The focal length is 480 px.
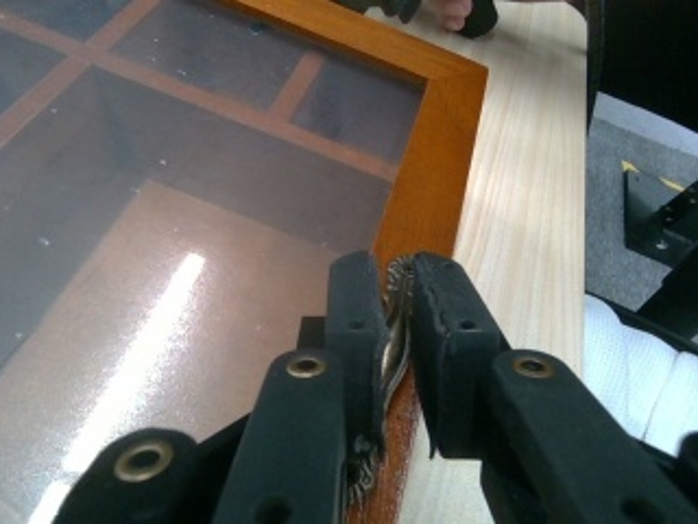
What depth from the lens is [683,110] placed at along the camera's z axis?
1.213 m

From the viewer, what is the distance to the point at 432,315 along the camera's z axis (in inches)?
3.33

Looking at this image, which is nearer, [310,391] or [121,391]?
[310,391]

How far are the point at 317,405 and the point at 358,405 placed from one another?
0.77 inches

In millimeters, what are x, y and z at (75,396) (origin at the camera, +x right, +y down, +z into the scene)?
(-82, 40, 140)

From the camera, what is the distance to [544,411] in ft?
0.205

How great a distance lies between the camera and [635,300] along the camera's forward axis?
1.144m

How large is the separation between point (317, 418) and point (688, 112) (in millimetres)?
1497

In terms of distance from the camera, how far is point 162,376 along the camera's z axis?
0.510ft

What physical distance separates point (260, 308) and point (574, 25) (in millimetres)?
346

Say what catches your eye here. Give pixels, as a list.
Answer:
- small brassy clasp (391, 322)

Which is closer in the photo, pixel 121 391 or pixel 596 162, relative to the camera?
pixel 121 391

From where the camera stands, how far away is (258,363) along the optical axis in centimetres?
16.6

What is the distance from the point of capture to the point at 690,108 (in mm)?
1190

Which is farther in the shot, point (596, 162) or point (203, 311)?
point (596, 162)

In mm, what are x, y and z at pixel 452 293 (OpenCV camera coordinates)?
(19, 6, 89)

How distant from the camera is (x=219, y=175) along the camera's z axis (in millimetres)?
200

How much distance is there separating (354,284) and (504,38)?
302mm
